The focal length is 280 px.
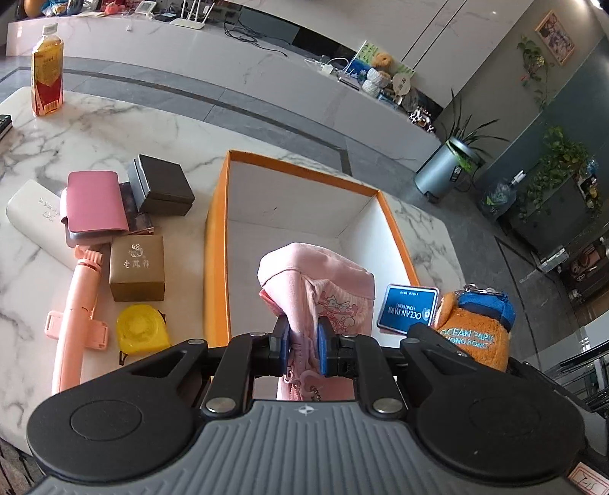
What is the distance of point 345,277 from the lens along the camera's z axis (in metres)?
0.151

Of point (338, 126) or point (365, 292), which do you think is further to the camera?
point (338, 126)

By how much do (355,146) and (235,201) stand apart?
1466 mm

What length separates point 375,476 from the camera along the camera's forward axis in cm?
4.0

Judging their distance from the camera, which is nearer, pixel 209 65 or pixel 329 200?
pixel 329 200

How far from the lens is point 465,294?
0.537 ft

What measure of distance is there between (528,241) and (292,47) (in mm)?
2824

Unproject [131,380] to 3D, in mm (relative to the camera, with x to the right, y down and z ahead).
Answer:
(-49, 35, 63)

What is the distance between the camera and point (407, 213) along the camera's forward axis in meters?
0.612

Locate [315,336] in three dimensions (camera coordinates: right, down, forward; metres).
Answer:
(0.005, 0.036, 0.122)

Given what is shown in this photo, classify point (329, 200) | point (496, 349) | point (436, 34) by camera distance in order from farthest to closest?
point (436, 34)
point (329, 200)
point (496, 349)

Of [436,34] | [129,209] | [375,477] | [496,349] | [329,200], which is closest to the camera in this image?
[375,477]

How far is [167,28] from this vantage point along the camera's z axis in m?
1.030

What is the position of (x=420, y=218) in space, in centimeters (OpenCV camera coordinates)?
(27.0, -8.5, 63.0)

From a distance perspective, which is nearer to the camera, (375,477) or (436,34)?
(375,477)

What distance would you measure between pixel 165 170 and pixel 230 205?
0.096 metres

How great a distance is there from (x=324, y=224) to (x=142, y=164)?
256mm

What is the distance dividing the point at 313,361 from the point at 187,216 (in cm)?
29.1

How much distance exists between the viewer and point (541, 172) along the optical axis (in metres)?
1.833

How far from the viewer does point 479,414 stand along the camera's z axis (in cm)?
5.0

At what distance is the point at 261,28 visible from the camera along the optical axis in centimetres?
131.6

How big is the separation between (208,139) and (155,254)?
0.928 feet

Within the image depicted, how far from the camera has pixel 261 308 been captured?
322mm
